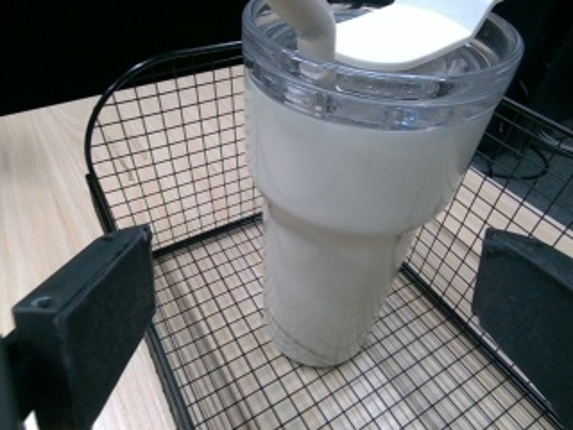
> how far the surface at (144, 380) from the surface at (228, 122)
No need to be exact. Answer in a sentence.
As the crow flies, the surface at (144, 380) to the surface at (228, 122) is 33 centimetres.
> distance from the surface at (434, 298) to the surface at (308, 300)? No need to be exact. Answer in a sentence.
A straight line from the surface at (434, 298) to the surface at (308, 300) would be 15 centimetres long.
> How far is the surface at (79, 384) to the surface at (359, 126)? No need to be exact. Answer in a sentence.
The surface at (359, 126) lies at a distance from the surface at (79, 384) of about 10 centimetres.
